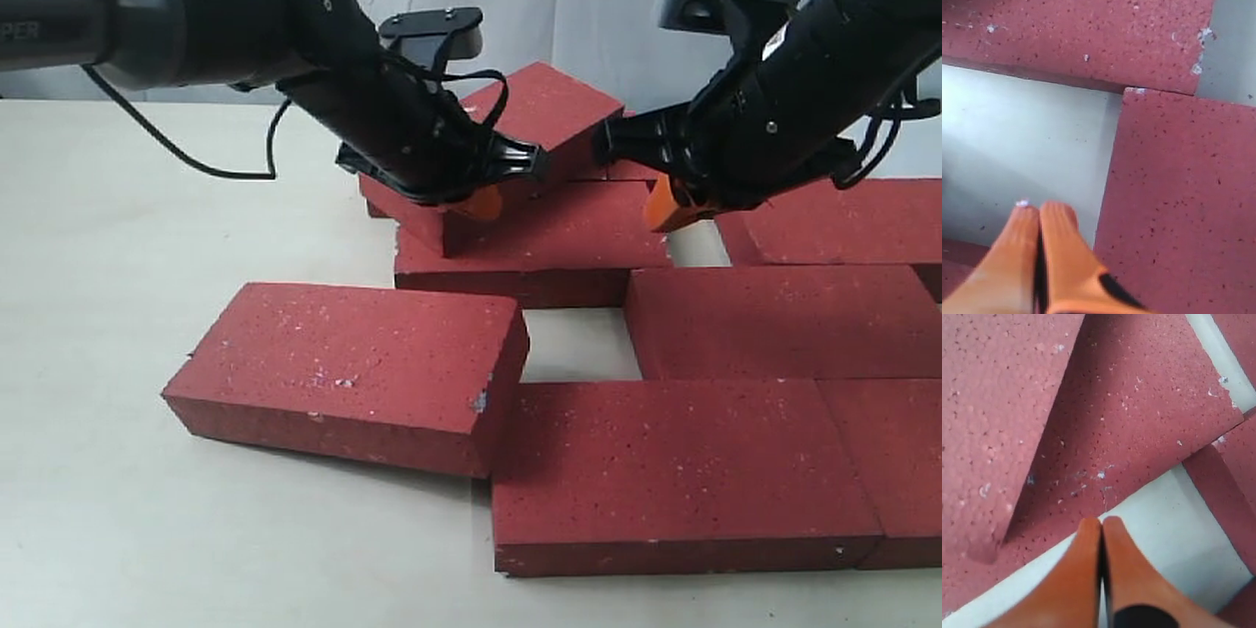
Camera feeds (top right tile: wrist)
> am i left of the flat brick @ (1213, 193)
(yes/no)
Yes
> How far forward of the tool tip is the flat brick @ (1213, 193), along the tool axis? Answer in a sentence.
Only counting the approach direction, the flat brick @ (1213, 193) is forward of the fingertip plane by 8.9 cm.
